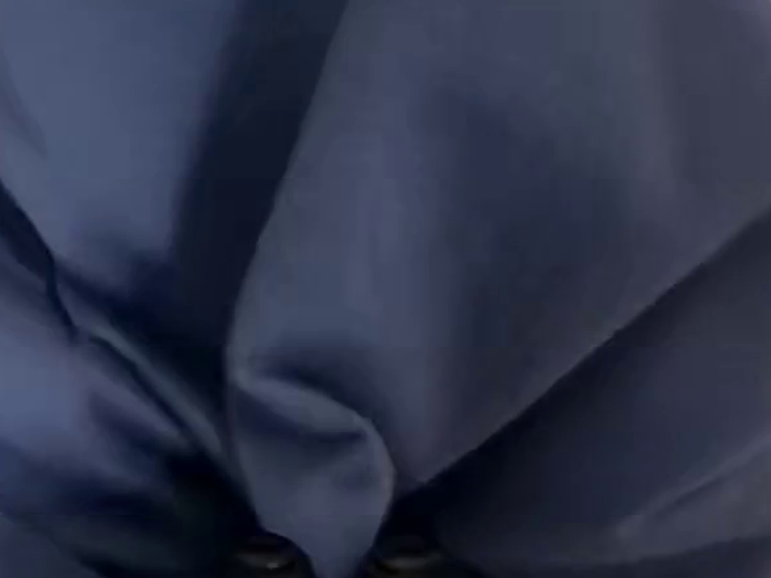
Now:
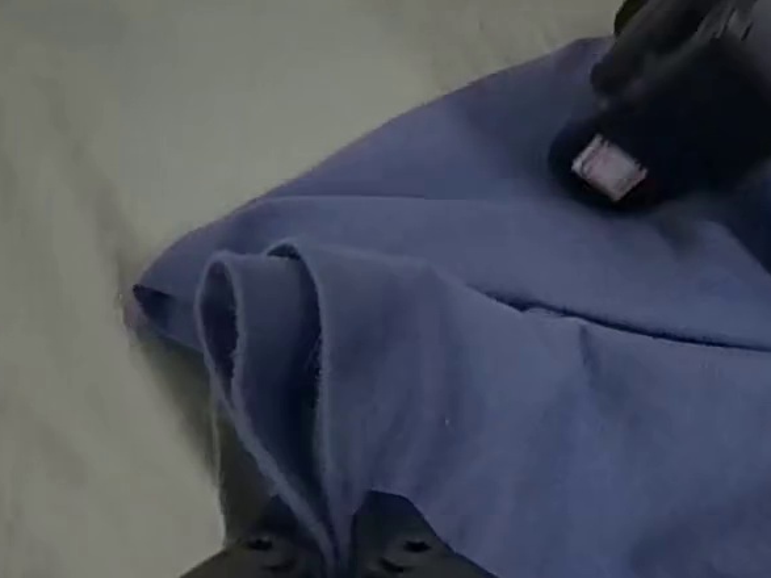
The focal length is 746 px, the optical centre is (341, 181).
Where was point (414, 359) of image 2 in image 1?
moved
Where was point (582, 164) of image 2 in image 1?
moved
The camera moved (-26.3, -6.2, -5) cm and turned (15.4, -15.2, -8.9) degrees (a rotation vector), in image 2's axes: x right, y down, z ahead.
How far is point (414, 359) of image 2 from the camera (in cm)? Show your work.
In image 1: it moved, so can't triangulate
Estimated depth: about 14.3 cm
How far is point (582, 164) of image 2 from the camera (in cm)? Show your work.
In image 1: it moved, so can't triangulate
Estimated depth: about 19.8 cm
